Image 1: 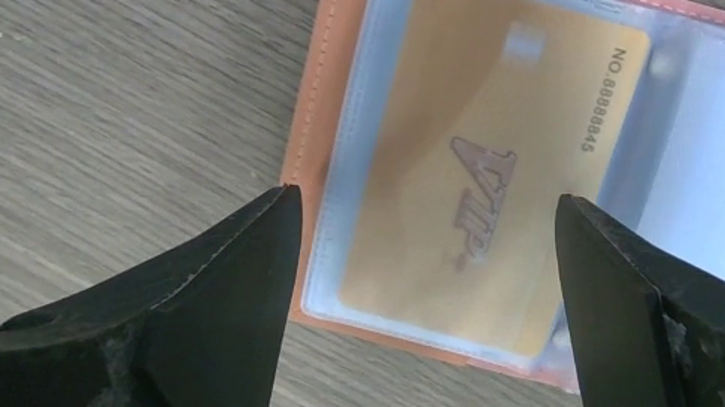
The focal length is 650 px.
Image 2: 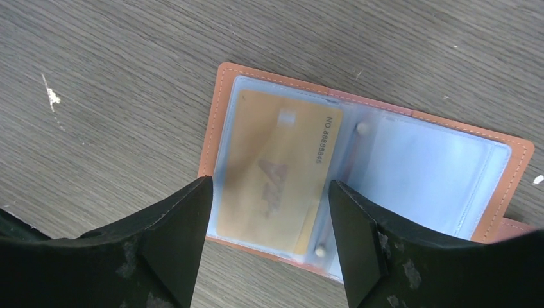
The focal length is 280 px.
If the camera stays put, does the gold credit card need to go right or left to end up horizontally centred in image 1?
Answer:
left
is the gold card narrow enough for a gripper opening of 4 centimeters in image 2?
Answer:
no
